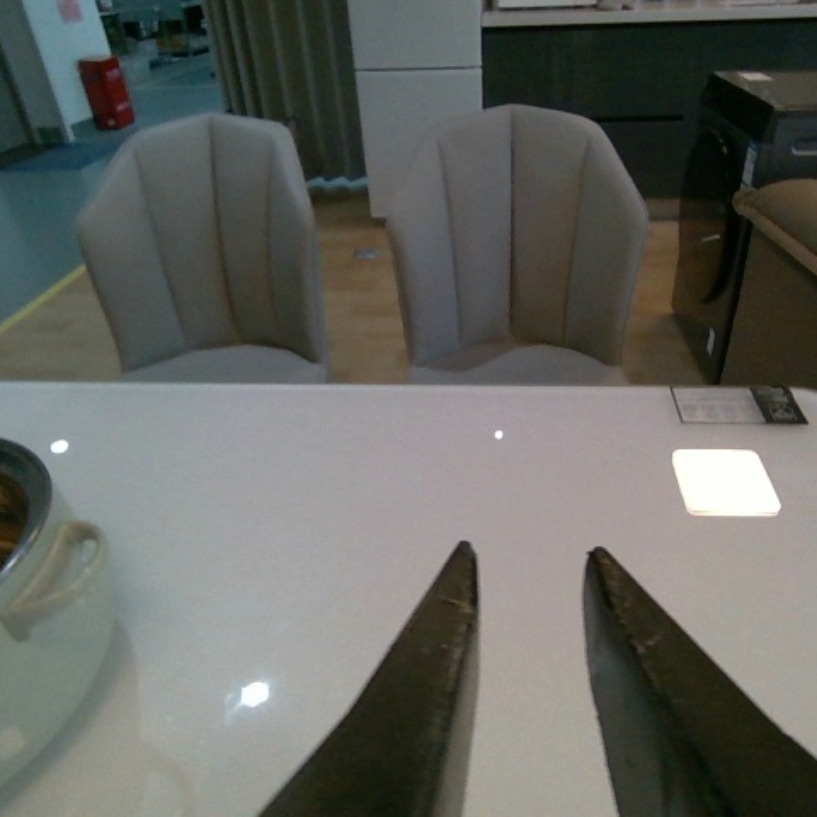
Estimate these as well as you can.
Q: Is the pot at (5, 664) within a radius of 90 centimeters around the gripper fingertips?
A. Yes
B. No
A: A
